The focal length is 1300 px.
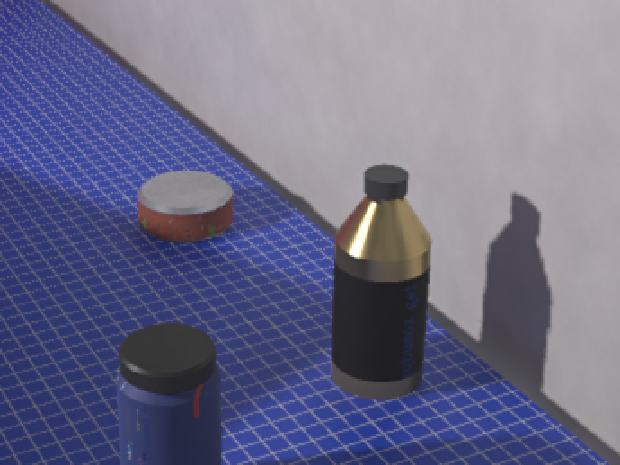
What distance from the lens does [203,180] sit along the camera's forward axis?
1.168 metres

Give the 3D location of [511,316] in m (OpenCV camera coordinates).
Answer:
(0.150, 0.063, 0.984)

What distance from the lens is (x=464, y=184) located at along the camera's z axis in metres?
0.998

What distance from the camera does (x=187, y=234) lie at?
1.126 m

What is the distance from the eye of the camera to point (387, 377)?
3.035ft

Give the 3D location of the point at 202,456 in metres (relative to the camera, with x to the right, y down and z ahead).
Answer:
(-0.065, 0.135, 0.779)

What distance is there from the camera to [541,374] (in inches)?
38.04

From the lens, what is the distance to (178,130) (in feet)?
4.450

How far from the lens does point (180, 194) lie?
1141 millimetres

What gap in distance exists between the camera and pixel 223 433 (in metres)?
0.893

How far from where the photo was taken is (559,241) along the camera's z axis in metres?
0.912
